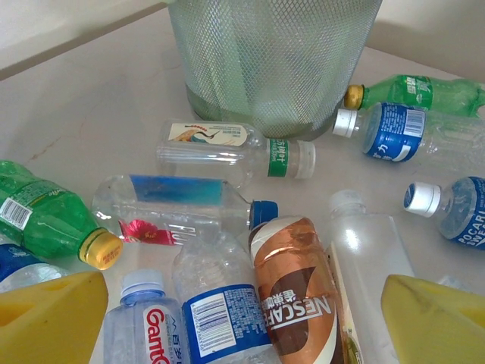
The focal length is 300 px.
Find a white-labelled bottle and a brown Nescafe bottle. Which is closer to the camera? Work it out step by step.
White-labelled bottle: at (235, 153), depth ≈ 28.9 cm
Brown Nescafe bottle: at (298, 296), depth ≈ 20.0 cm
Compare the depths: 20.0 < 28.9
Closer to the camera: brown Nescafe bottle
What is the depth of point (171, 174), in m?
0.301
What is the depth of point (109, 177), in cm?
27.0
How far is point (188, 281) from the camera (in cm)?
21.3
